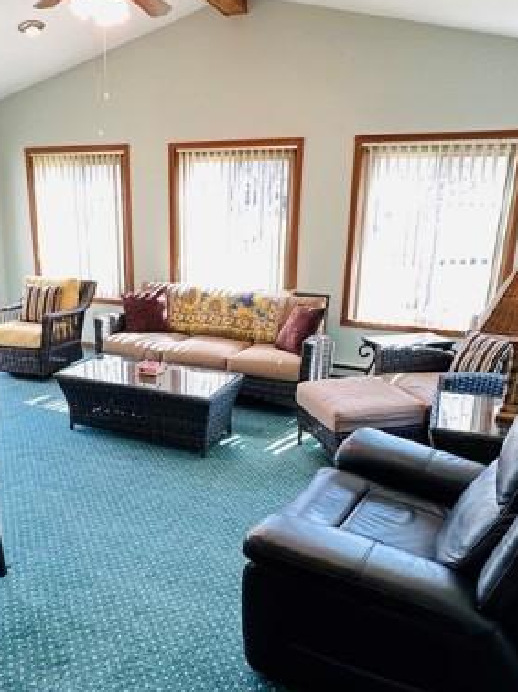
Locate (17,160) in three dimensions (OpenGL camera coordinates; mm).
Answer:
(-2514, 1901, -5626)

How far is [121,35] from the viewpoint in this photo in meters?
4.81

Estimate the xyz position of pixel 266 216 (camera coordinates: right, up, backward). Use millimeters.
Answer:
(26, 1099, -4892)

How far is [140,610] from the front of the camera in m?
2.05

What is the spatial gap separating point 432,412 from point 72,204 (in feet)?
13.9

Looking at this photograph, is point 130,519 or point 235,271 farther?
point 235,271

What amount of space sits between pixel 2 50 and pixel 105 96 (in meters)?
0.92

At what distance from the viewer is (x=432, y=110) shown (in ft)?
14.0

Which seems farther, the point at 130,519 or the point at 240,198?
the point at 240,198

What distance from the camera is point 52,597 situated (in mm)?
2085

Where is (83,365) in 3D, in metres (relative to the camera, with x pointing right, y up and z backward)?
(-1.25, -0.14, -3.82)

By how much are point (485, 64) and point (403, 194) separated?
0.97 m

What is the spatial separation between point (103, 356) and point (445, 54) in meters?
3.31

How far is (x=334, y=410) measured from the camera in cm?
313

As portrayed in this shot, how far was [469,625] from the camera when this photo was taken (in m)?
1.40

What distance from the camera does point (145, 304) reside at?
480 cm

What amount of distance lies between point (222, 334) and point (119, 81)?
2.50m

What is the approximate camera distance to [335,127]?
4.52 metres

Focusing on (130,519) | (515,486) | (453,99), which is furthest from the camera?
(453,99)

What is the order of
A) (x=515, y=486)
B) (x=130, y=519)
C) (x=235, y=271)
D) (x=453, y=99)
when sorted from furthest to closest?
(x=235, y=271) → (x=453, y=99) → (x=130, y=519) → (x=515, y=486)

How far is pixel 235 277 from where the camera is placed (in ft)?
16.7

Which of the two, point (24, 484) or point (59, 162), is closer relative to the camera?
point (24, 484)

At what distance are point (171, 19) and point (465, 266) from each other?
10.4 ft
